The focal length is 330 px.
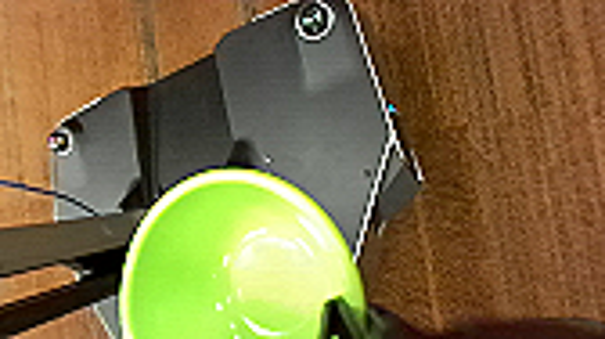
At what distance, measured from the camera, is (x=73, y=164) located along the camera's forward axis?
0.619 metres

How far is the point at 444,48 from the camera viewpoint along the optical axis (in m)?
0.657

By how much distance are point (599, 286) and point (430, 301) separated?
289 millimetres

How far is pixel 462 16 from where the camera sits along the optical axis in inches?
25.47

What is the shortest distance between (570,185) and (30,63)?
152.4 centimetres

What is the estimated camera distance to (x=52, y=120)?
1045 mm

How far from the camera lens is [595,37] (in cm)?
58.2

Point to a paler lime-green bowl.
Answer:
(239, 257)

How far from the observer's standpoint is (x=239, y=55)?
1.639 feet

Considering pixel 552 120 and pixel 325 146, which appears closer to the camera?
pixel 325 146

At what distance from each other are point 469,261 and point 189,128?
594mm

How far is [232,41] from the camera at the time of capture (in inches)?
19.95

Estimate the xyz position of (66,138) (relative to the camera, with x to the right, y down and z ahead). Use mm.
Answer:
(-446, -58, 617)

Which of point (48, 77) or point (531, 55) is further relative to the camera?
point (48, 77)

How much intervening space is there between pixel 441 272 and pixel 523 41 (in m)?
0.475

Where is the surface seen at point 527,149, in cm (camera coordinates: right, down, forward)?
(42.7, -3.8, 61.5)

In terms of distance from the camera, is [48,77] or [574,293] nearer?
[574,293]

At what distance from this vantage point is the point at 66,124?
62.1cm
